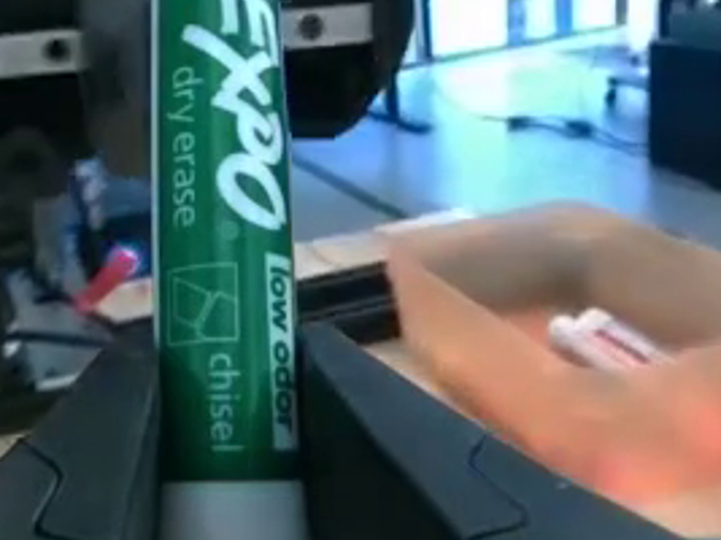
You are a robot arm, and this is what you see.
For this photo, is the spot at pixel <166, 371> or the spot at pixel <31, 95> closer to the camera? Of the spot at pixel <31, 95> and the spot at pixel <166, 371>, the one nearer the lens is the spot at pixel <166, 371>.
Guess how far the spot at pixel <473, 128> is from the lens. The distance between the camera and the spot at pixel <473, 128> comes out to 4.380 metres.
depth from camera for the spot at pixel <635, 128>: Relative to the camera, the spot at pixel <635, 128> sits at a depth of 3.967 metres.
